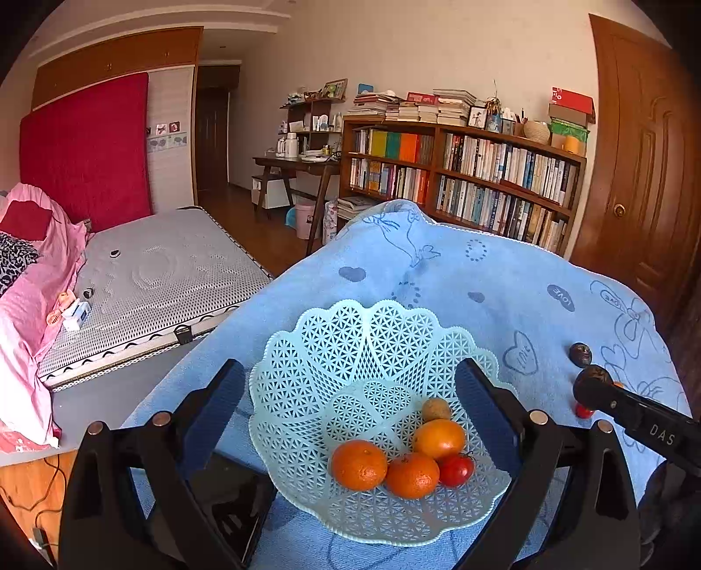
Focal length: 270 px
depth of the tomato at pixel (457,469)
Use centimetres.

Approximately 14.8 centimetres.

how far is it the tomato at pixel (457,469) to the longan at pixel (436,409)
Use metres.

That's roughly 0.064 metres.

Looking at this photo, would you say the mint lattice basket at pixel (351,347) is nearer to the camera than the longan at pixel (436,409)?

no

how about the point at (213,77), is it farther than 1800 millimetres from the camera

yes

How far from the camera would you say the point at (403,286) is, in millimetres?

Roughly 384 millimetres.

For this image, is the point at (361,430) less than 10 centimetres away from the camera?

no

